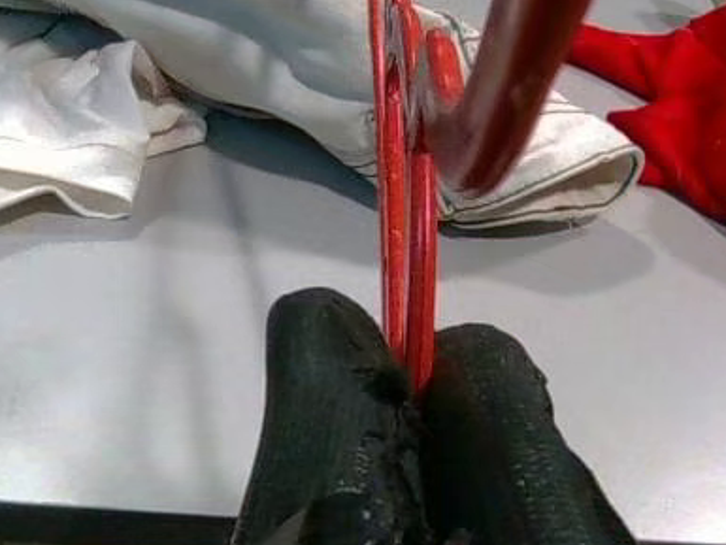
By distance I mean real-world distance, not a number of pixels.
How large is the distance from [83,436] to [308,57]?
153 mm

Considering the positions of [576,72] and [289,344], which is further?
[576,72]

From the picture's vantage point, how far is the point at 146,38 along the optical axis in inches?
11.47

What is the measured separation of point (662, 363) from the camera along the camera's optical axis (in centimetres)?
27.2

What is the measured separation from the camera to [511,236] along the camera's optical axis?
1.038ft

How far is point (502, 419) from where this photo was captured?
73 mm

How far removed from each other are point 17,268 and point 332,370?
0.20 meters

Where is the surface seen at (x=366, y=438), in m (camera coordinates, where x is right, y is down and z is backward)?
(0.000, 0.015, -0.066)

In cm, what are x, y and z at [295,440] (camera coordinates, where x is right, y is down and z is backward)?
(-0.6, 1.5, -6.7)

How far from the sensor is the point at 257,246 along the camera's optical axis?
274mm

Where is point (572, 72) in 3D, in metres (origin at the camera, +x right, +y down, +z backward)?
(0.135, -0.130, -0.499)

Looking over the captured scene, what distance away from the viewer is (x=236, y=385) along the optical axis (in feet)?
0.73

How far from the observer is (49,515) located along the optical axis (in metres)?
0.18

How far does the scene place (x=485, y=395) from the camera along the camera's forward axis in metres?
0.08

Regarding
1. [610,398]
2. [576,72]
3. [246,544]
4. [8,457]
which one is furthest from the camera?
[576,72]

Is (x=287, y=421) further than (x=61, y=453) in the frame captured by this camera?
No

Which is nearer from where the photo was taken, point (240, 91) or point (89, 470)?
point (89, 470)

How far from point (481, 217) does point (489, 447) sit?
23.5 centimetres

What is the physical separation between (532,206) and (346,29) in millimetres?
98

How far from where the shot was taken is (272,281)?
26.1cm

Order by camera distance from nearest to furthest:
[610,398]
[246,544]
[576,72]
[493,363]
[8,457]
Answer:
[246,544], [493,363], [8,457], [610,398], [576,72]

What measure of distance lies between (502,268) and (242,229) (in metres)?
0.10

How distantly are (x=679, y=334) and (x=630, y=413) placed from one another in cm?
5.5
